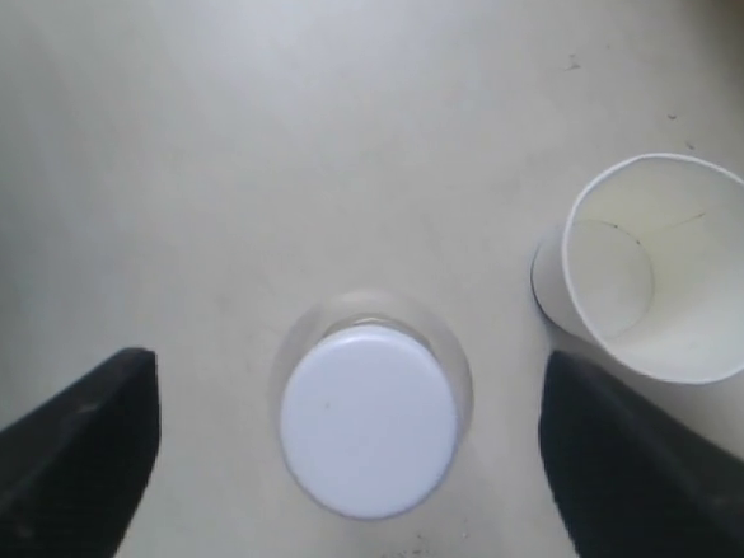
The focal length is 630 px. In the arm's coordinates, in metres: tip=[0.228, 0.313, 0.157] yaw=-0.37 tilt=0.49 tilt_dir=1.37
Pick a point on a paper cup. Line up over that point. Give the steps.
Paper cup: at (650, 272)
Going straight down, the gripper lands at: (359, 383)
Error right in the image ≈ 0.121 m
Error up in the image ≈ 0.034 m
Image right, in the arm's axes = (cos(yaw), sin(yaw)) = (cos(-0.37), sin(-0.37)) = (0.932, -0.362)
Image up, in the arm's axes = (-sin(yaw), cos(yaw)) = (0.362, 0.932)
Move = error right × image right + error up × image up = 0.121 × (0.932, -0.362) + 0.034 × (0.362, 0.932) = (0.125, -0.012) m
Target = tip + move = (0.228, 0.313) + (0.125, -0.012) = (0.353, 0.301) m
Length of the move = √(0.125² + (-0.012)²) = 0.126 m
Already lined up (within 0.02 m)? 0.126 ≥ 0.02, so no
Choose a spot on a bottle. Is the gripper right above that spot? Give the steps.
Bottle: at (364, 422)
Going straight down, the gripper lands at: (359, 383)
Error right in the image ≈ 0.001 m
Error up in the image ≈ -0.008 m
Image right, in the arm's axes = (cos(yaw), sin(yaw)) = (cos(-0.37), sin(-0.37)) = (0.932, -0.362)
Image up, in the arm's axes = (-sin(yaw), cos(yaw)) = (0.362, 0.932)
Move = error right × image right + error up × image up = 0.001 × (0.932, -0.362) + (-0.008) × (0.362, 0.932) = (-0.002, -0.008) m
Target = tip + move = (0.228, 0.313) + (-0.002, -0.008) = (0.226, 0.305) m
Length of the move = √((-0.002)² + (-0.008)²) = 0.008 m
Lined up (within 0.02 m)? 0.008 < 0.02, so yes
